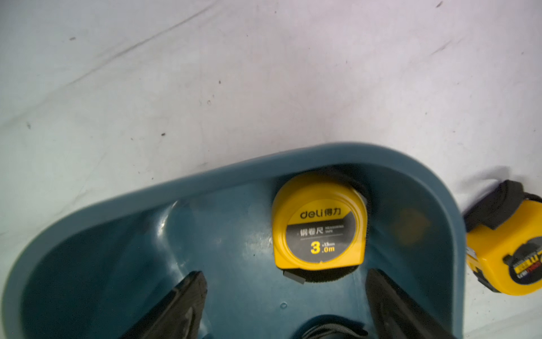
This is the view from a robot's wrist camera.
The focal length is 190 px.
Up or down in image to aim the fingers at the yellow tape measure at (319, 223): up
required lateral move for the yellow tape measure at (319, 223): right
